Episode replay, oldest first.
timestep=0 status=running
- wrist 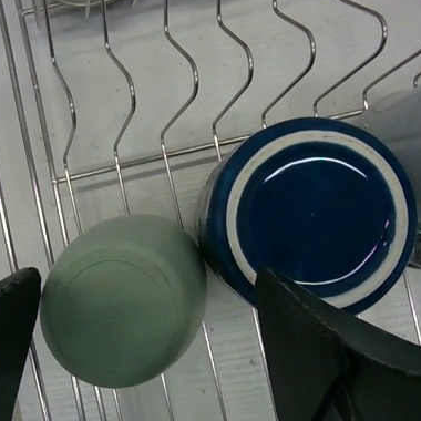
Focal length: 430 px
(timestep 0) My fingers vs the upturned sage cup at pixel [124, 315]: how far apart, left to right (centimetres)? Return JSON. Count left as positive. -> {"left_cm": 0.6}
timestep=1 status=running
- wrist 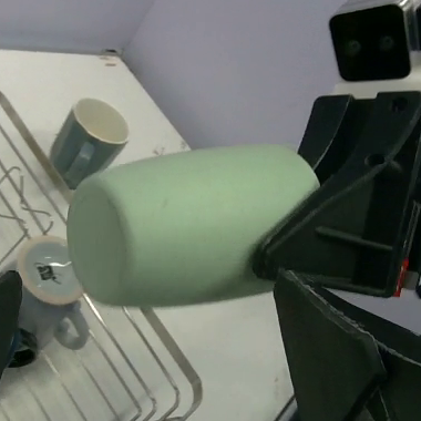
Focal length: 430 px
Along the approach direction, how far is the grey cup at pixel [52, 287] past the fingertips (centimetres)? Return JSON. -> {"answer_cm": 12.4}
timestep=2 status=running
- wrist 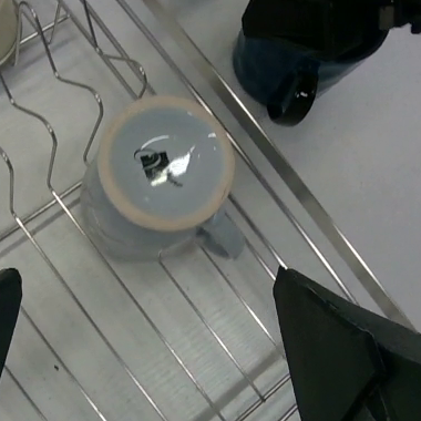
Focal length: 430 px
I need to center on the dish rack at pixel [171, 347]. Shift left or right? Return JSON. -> {"answer": "right"}
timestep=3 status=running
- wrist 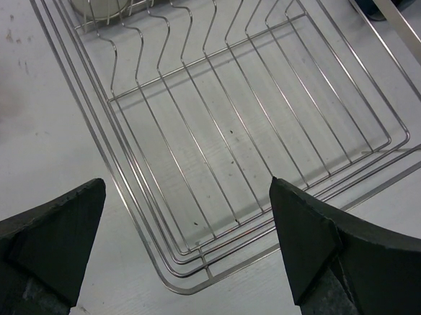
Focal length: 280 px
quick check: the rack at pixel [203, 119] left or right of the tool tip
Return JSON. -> {"answer": "right"}
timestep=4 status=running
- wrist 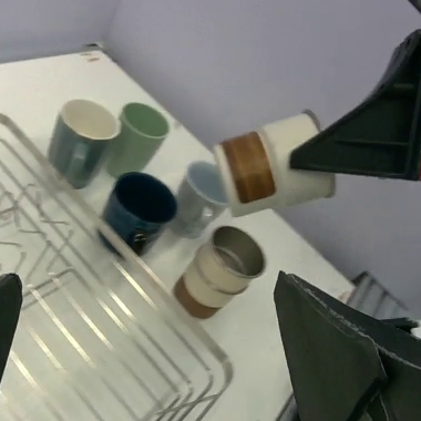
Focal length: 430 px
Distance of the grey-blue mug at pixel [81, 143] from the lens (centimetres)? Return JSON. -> {"answer_cm": 54.5}
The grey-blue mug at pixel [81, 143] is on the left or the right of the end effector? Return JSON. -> {"answer": "left"}
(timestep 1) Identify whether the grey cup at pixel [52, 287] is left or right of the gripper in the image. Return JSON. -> {"answer": "left"}
